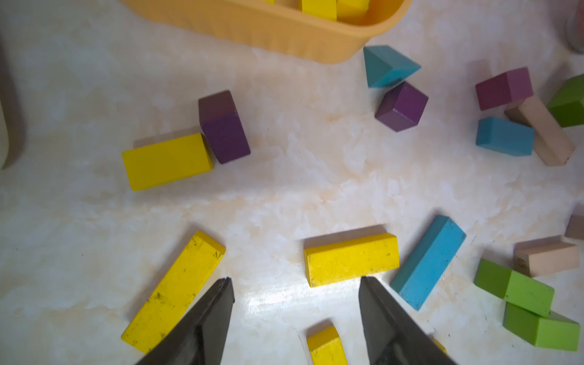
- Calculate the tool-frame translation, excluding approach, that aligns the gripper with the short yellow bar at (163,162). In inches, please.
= 4.1 to the left; 0.9 up
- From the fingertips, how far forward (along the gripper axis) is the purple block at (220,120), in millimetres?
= 96
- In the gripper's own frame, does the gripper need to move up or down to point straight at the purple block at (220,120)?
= up
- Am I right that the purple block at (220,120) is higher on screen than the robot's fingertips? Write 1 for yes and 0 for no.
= 1
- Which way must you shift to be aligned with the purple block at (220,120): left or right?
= left
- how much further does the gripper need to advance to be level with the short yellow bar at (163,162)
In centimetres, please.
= 8.6
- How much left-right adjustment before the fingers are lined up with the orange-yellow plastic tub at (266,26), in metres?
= 0.021 to the left
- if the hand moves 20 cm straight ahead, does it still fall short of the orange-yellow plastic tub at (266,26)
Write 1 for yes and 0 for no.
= 0
